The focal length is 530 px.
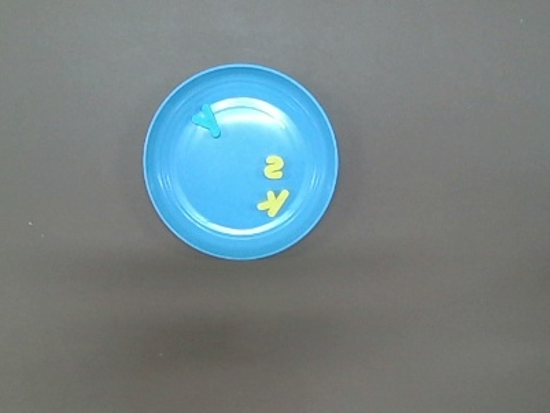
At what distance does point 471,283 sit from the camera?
0.600 m

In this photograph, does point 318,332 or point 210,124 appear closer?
point 210,124

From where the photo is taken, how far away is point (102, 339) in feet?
1.891

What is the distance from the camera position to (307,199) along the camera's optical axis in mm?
561

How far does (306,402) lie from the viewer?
1.979ft

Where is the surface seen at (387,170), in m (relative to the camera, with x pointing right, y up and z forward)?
(0.120, 0.038, 0.577)

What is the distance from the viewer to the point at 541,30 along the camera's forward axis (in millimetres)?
570

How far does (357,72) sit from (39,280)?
0.406 m

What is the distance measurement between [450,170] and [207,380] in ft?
1.163

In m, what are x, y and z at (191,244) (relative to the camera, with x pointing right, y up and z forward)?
(-0.087, -0.040, 0.550)

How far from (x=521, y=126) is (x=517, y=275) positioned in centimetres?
16.3

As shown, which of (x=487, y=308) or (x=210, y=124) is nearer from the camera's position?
(x=210, y=124)

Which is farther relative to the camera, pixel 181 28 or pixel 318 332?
pixel 318 332

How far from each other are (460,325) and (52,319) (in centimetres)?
45.7

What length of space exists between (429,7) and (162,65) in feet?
0.916

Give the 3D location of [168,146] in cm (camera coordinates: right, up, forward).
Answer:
(-11.0, 6.1, 54.5)

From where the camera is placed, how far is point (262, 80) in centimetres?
53.9

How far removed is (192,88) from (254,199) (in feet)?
0.424

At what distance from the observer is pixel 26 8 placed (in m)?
0.528

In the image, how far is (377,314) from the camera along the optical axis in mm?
596

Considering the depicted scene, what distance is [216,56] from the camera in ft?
1.800
